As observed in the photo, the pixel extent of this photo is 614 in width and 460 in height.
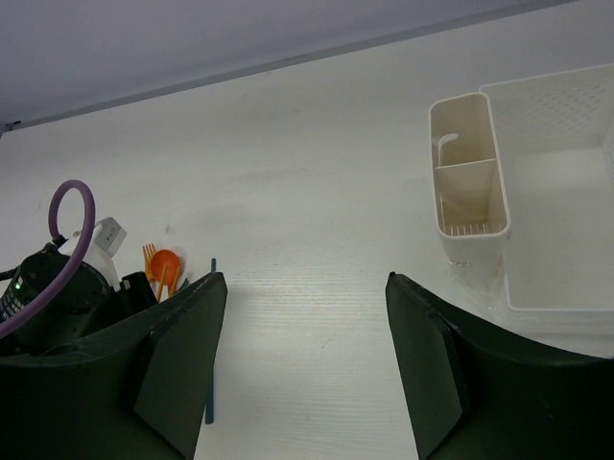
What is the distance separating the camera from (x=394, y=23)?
0.528 metres

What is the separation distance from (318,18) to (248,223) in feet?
1.023

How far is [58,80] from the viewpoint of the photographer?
0.686m

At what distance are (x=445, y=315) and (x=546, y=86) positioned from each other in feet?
1.056

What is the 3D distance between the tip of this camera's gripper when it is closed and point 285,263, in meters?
0.292

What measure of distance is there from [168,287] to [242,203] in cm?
14.3

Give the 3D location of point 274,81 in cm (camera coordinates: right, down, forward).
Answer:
(-4.3, -22.0, 56.5)

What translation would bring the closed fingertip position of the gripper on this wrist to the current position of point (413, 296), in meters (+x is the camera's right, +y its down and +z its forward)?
(0.033, 0.000, -0.036)

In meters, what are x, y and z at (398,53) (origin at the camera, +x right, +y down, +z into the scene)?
(0.128, -0.236, 0.505)

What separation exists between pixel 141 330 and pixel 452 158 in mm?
284

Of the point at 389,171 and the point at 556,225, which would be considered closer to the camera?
the point at 556,225

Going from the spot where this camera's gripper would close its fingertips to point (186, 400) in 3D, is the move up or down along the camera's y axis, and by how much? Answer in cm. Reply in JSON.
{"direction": "down", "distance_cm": 2.7}

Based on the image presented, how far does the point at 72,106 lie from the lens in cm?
74.6

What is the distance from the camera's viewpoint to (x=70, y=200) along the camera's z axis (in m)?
0.619

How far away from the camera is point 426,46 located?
19.44 inches

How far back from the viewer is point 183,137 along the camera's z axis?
58.5 centimetres

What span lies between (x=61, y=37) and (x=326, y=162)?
1.601ft

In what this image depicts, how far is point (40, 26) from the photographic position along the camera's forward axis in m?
0.583

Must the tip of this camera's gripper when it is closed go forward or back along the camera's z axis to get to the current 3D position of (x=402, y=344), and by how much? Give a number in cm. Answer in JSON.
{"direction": "back", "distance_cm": 2.5}

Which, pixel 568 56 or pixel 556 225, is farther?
pixel 568 56

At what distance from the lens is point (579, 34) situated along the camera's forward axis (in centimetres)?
42.7

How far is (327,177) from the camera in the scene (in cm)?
46.6

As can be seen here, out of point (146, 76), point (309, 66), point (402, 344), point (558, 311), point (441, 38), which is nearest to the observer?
point (402, 344)

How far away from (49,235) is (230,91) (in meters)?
0.371

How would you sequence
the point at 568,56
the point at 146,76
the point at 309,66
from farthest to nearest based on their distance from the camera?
the point at 146,76
the point at 309,66
the point at 568,56

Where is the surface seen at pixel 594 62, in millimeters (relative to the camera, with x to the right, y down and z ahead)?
(317, -181, 408)

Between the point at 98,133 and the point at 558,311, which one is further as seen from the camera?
the point at 98,133
